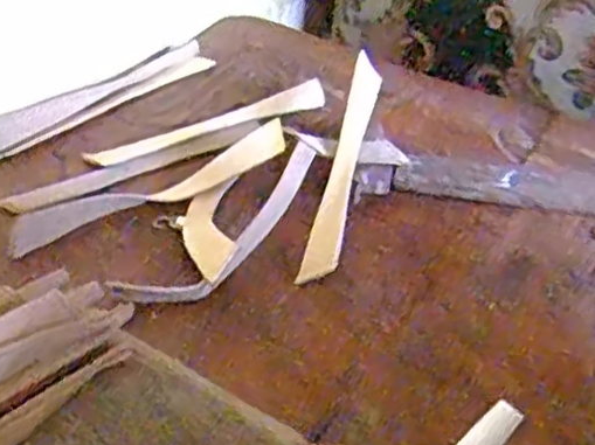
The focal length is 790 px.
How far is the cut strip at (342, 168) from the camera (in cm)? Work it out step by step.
Edges: (364, 48), (299, 284)
Physical size: about 15.3 cm
Size in the image = sqrt((364 - 299)^2 + (284 - 48)^2) = 245 px
Distance from the camera = focal length * physical size / size in the image = 790 * 15.3 / 245 = 49.3 cm
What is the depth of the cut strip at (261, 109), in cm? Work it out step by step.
Edges: (90, 163), (323, 87)
Physical size: about 17.1 cm
Size in the image = sqrt((323 - 90)^2 + (163 - 87)^2) = 245 px
Distance from the camera = focal length * physical size / size in the image = 790 * 17.1 / 245 = 55.1 cm
